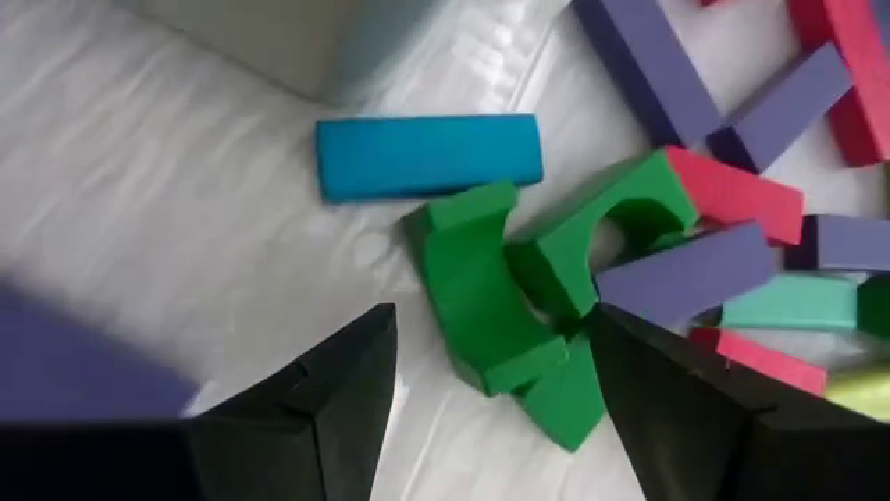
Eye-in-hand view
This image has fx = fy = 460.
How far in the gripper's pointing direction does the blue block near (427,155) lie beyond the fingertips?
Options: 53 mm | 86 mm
53 mm

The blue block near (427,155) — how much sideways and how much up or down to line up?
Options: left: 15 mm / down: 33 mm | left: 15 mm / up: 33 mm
left: 15 mm / up: 33 mm

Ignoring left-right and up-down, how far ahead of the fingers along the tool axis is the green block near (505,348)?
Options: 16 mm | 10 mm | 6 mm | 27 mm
27 mm

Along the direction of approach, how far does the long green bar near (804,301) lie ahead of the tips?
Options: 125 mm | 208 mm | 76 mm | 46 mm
76 mm

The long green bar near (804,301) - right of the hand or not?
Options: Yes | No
Yes

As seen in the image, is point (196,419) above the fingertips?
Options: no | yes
no

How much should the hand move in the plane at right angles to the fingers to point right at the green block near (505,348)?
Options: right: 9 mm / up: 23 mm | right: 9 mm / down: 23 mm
right: 9 mm / down: 23 mm

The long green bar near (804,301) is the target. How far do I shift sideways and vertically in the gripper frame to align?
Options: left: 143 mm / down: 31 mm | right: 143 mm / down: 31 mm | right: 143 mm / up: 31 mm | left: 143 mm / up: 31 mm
right: 143 mm / down: 31 mm

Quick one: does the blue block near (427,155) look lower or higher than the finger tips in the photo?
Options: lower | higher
higher

